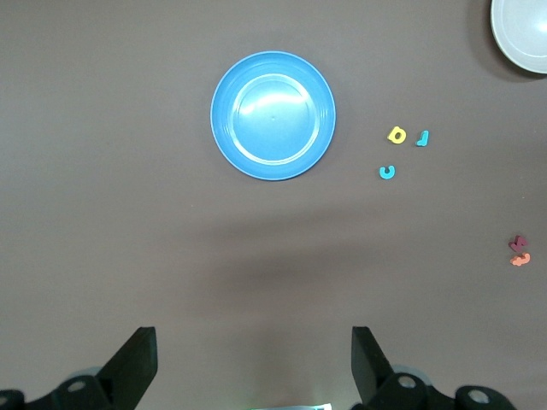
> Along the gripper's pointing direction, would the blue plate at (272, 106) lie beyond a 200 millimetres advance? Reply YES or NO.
YES
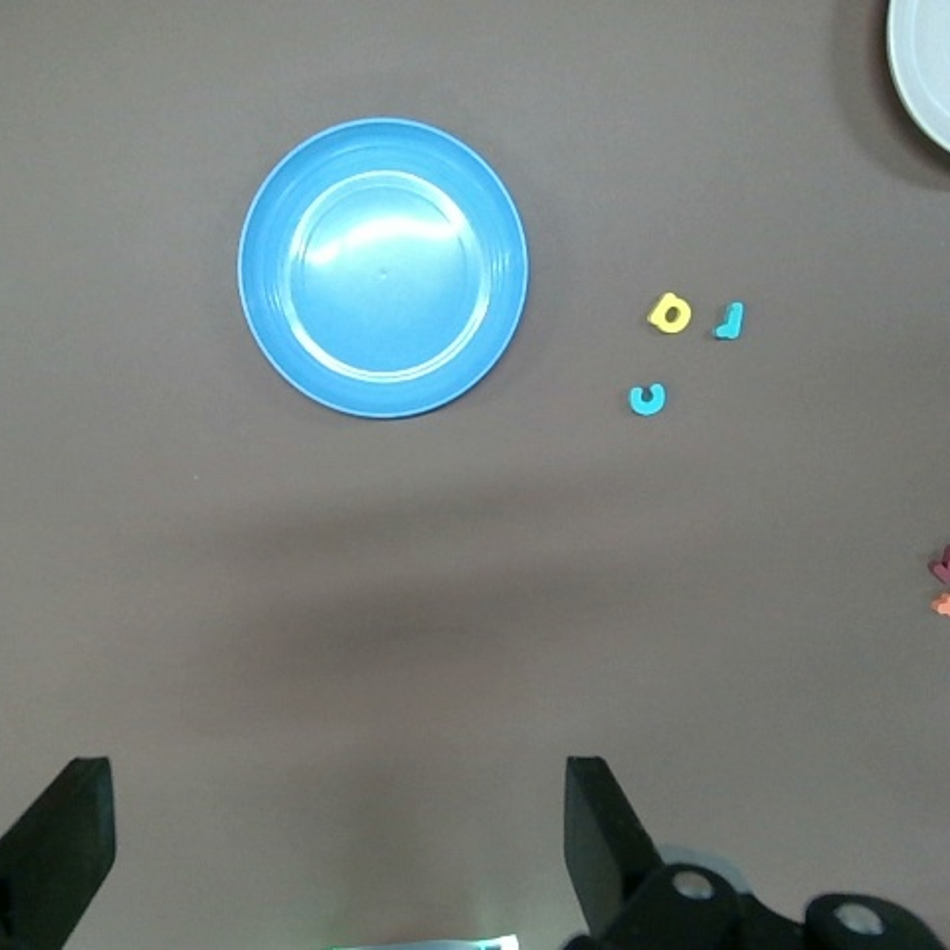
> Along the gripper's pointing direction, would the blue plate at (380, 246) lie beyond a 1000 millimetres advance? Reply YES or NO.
NO
